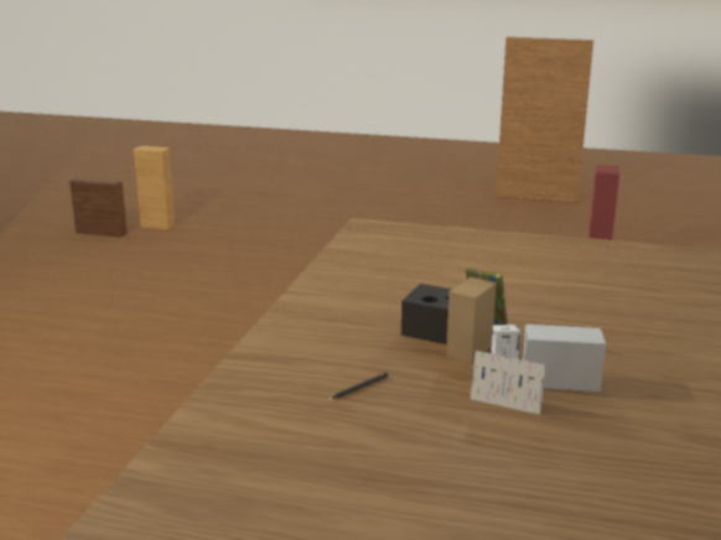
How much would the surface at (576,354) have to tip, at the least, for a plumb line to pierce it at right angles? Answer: about 90°
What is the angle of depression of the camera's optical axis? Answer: about 21°
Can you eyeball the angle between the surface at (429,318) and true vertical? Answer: about 0°
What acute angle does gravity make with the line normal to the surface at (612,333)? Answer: about 0°
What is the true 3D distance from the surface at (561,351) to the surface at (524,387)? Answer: about 0.09 m
